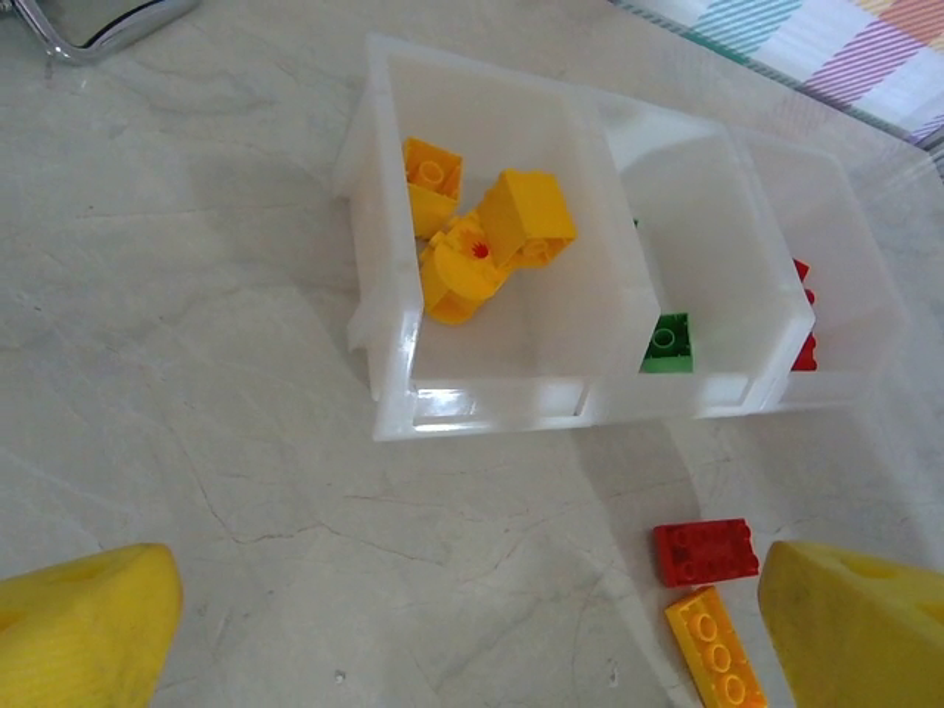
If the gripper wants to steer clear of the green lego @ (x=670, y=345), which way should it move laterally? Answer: Left
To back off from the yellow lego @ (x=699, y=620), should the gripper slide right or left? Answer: Left
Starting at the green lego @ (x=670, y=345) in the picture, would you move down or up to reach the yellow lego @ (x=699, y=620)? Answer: Down
